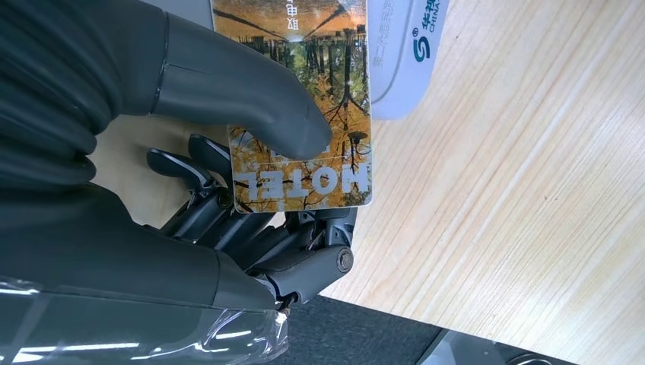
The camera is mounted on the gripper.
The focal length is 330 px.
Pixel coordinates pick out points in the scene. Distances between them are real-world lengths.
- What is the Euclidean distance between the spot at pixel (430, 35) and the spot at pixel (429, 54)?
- 0.3 inches
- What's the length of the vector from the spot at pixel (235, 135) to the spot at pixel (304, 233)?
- 1.9 inches
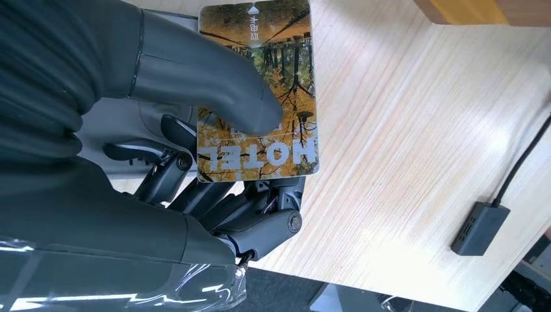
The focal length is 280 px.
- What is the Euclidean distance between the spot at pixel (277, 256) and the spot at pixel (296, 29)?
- 7.5 inches
